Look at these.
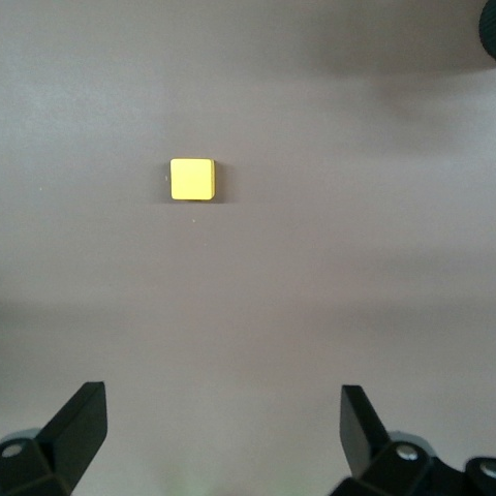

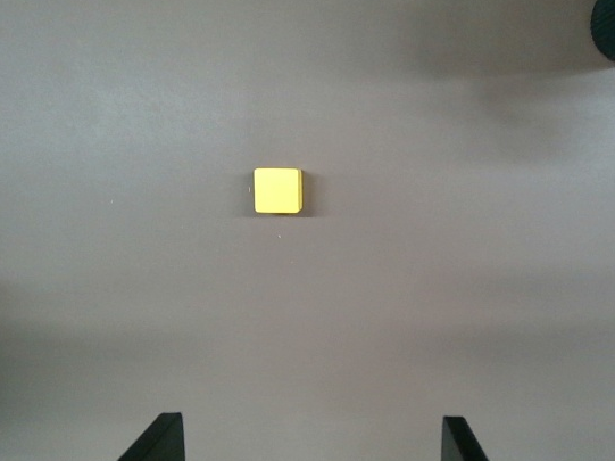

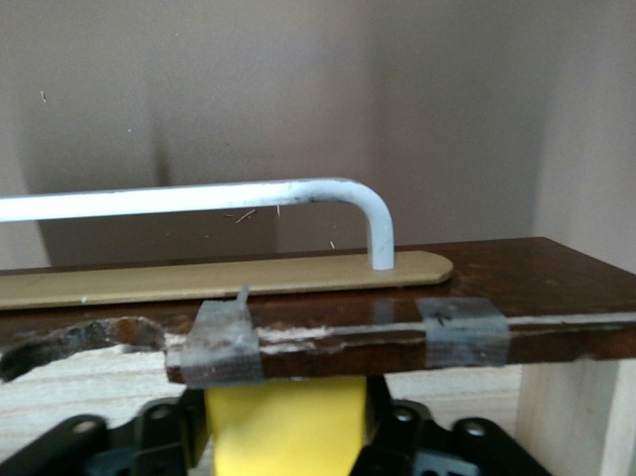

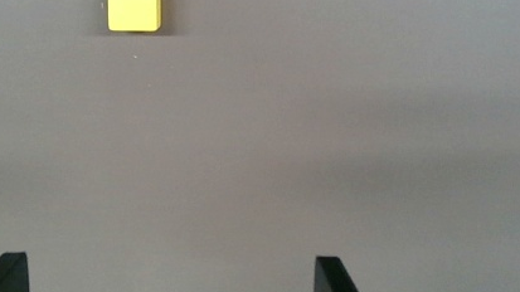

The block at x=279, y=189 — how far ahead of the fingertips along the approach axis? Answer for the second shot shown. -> About 0.350 metres
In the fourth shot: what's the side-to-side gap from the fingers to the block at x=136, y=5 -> 0.059 metres to the left
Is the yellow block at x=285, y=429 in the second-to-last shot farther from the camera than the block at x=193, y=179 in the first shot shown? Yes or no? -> No
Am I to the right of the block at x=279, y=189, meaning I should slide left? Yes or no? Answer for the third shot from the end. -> Yes
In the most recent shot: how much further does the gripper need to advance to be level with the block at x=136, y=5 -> About 0.349 metres
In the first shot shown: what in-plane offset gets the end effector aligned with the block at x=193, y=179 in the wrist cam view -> 0.060 metres to the left; 0.108 metres up
